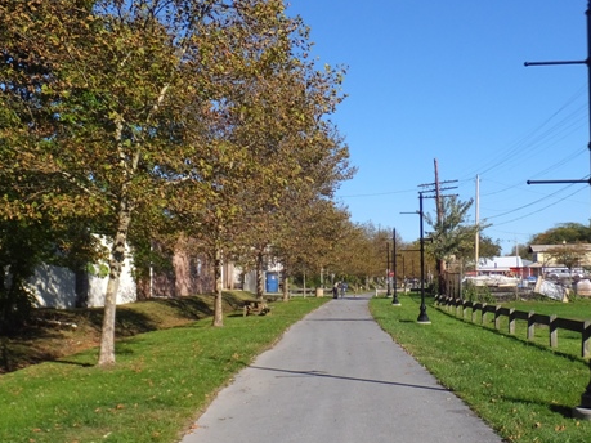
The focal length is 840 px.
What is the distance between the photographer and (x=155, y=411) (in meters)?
10.7

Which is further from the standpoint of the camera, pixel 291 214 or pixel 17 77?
pixel 291 214

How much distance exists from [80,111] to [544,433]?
10.1 m

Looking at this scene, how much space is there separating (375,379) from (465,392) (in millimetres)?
2461

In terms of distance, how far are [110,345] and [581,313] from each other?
27212mm

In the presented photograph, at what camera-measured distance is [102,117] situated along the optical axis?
15.6 meters

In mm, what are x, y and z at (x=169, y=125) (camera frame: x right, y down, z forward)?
(-2407, -1821, 16245)

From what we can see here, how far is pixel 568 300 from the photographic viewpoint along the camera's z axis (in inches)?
2191

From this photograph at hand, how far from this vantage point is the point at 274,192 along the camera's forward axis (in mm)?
19302

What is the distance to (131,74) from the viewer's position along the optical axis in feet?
46.5

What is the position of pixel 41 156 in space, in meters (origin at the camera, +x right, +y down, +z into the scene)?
(-4.40, -1.12, 14.78)

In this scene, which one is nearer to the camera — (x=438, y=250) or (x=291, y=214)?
(x=291, y=214)

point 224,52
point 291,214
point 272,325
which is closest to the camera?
point 224,52

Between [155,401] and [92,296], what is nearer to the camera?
[155,401]

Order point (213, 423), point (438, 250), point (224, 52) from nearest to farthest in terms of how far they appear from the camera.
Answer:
point (213, 423)
point (224, 52)
point (438, 250)

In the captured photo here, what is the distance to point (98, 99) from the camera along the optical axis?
14.9 metres

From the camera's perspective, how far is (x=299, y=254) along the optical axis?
141 feet

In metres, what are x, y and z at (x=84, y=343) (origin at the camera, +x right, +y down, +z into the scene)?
(-6.57, 3.79, 26.09)

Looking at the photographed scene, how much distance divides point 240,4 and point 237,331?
12856 millimetres

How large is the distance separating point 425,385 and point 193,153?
19.1ft

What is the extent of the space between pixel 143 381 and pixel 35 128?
18.8 feet

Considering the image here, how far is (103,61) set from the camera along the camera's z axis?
48.4 ft

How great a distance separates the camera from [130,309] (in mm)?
36860
